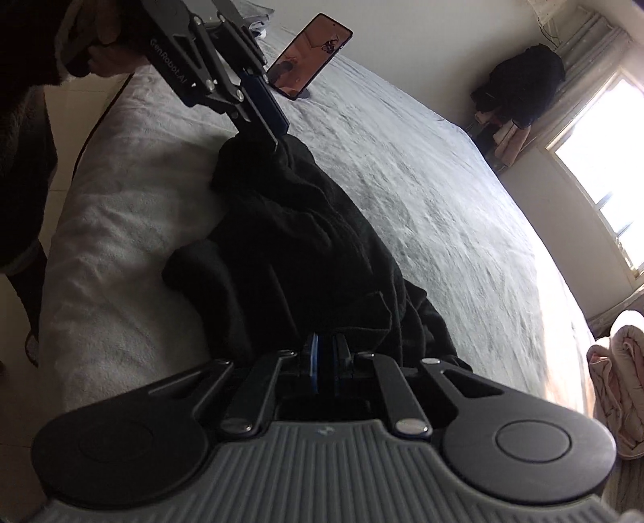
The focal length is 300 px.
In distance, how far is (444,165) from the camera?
2.403 feet

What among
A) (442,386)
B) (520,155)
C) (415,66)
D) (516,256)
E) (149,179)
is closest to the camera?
(442,386)

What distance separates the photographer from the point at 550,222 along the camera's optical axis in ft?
6.42

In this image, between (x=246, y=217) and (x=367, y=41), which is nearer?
(x=246, y=217)

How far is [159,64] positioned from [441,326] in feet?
0.90

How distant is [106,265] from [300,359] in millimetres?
124

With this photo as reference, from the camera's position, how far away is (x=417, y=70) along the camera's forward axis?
178.1cm

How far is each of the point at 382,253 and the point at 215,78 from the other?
16.4 centimetres

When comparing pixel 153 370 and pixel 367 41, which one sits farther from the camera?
pixel 367 41

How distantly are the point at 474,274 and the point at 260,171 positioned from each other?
14.15 inches

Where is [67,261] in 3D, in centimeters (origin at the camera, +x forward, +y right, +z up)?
(12.2, -14.4, 0.3)

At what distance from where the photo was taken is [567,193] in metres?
1.82

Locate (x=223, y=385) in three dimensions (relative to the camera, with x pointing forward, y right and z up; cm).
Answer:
(7.3, -2.7, -3.2)

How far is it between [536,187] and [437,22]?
5.153 ft

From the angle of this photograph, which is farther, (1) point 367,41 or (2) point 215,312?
(1) point 367,41

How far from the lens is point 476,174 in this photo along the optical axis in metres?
1.02

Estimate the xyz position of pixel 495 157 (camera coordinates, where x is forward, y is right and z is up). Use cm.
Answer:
(219.0, 151.1, 96.9)

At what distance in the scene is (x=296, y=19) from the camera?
4.136ft

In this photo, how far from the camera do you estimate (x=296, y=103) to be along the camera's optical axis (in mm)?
429

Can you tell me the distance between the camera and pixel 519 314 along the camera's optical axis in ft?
1.48

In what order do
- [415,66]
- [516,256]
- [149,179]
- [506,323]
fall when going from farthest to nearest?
1. [415,66]
2. [516,256]
3. [506,323]
4. [149,179]

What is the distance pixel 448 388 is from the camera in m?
0.07

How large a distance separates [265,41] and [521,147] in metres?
2.40
